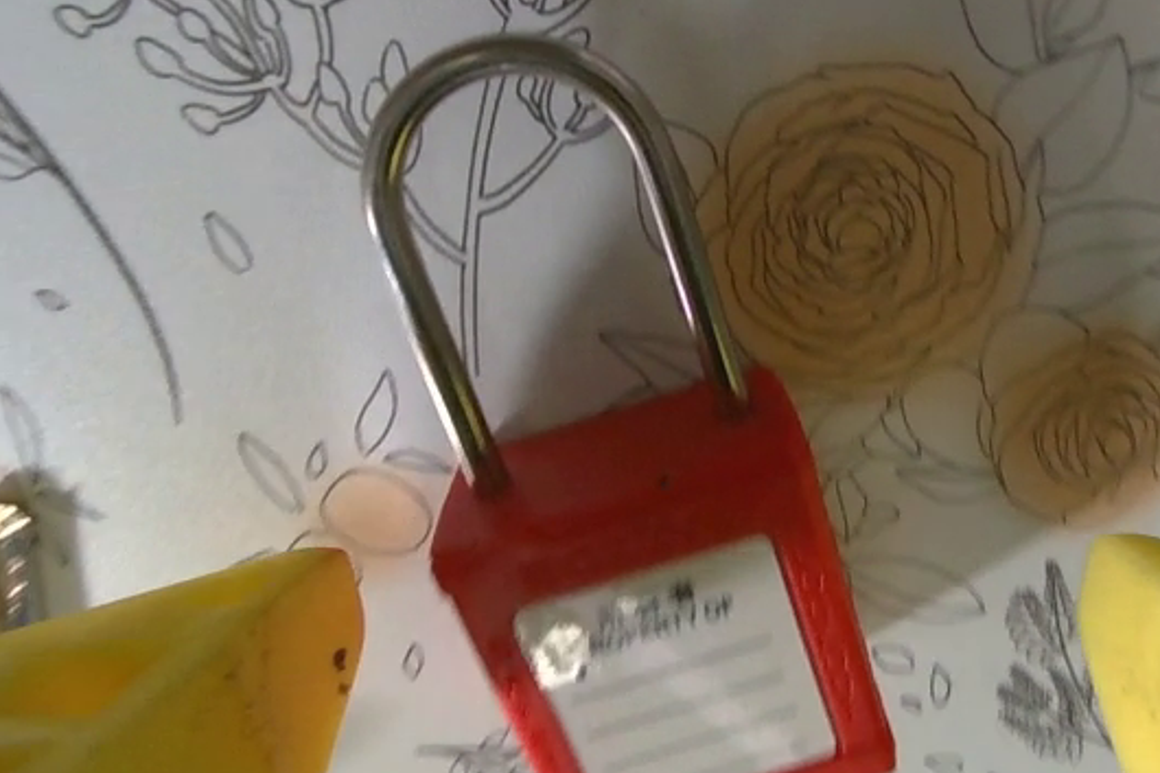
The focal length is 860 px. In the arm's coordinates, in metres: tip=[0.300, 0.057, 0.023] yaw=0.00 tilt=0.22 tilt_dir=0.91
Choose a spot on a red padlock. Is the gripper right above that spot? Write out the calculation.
Red padlock: pixel (664, 625)
Where the gripper would land: (719, 585)
Error right in the image ≈ -0.006 m
Error up in the image ≈ 0.001 m
Image right, in the arm's axes = (cos(yaw), sin(yaw)) = (cos(0.00), sin(0.00)) = (1.000, 0.000)
Image up, in the arm's axes = (-sin(yaw), cos(yaw)) = (0.000, 1.000)
Move = error right × image right + error up × image up = -0.006 × (1.000, 0.000) + 0.001 × (0.000, 1.000) = (-0.006, 0.001) m
Goal = tip + move = (0.300, 0.057) + (-0.006, 0.001) = (0.294, 0.058) m
Length of the move = √((-0.006)² + 0.001²) = 0.006 m
Lined up (within 0.02 m)? 0.006 < 0.02, so yes
